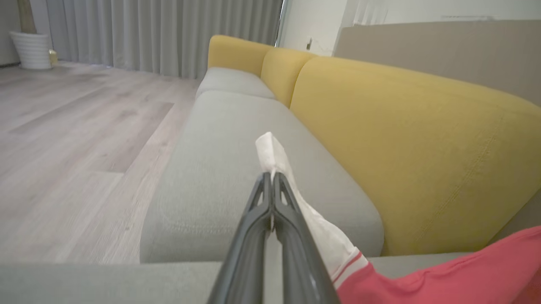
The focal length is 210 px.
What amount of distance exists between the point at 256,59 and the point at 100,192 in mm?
2101

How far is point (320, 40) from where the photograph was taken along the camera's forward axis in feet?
5.682

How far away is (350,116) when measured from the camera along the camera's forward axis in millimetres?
766

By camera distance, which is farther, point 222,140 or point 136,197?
point 136,197

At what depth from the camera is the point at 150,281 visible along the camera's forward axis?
25.9 cm

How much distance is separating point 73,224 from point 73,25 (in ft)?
11.115

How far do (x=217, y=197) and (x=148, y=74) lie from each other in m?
3.203

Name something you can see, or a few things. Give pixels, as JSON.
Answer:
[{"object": "white ribbed pot", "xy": [31, 50]}, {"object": "sofa", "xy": [237, 80]}]

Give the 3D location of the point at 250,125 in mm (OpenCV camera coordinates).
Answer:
(-78, -135, 783)

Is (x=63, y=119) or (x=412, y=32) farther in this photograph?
(x=63, y=119)

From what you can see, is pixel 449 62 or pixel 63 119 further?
pixel 63 119

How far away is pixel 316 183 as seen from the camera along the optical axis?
0.540m

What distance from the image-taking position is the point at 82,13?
2.531m

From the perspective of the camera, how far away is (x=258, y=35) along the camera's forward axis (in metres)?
3.106

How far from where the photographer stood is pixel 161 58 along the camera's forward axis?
2.965 m

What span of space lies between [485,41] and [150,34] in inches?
138.14

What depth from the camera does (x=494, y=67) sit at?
600 millimetres

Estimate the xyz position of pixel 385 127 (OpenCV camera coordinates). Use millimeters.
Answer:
(337, -100, 602)
